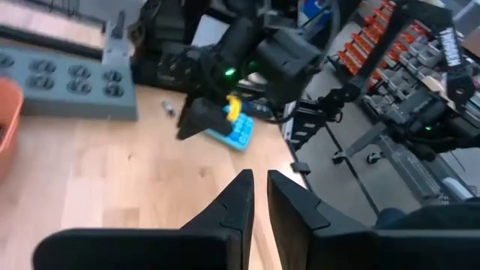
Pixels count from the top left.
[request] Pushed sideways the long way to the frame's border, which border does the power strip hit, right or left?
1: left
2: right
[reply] 2
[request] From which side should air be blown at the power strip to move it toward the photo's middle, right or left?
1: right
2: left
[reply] 2
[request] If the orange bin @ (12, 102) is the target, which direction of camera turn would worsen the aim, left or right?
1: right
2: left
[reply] 1
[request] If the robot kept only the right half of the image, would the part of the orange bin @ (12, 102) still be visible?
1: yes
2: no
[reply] 2
